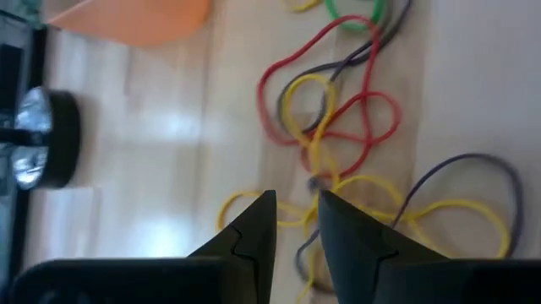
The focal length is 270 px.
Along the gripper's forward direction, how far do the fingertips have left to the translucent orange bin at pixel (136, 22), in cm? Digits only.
11.8

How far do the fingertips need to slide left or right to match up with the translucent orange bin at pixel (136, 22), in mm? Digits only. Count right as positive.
-108

